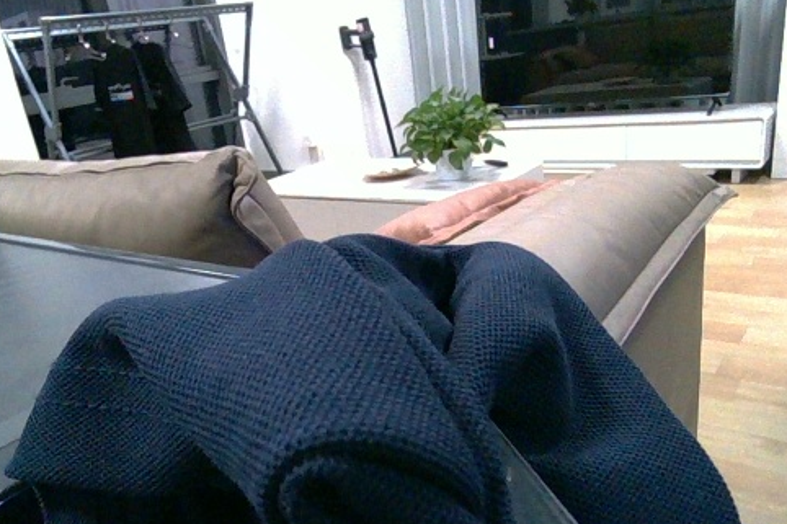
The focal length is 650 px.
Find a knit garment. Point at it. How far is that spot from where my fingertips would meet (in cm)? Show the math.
Where the fingertips would meet: pixel (413, 411), depth: about 10.2 cm
Knit garment: pixel (327, 389), depth: about 6.3 cm
Forward = object depth - fingertip depth = 6.3 - 10.2 = -3.9 cm
Right of the fingertips: about -1.2 cm
Down from the fingertips: about -0.9 cm
Straight-line distance = sqrt(forward^2 + right^2 + down^2) = sqrt((-3.9)^2 + (-1.2)^2 + (-0.9)^2) = 4.2 cm
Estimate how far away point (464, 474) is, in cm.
6.1
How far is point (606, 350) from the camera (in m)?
0.104
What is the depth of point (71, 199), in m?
0.905
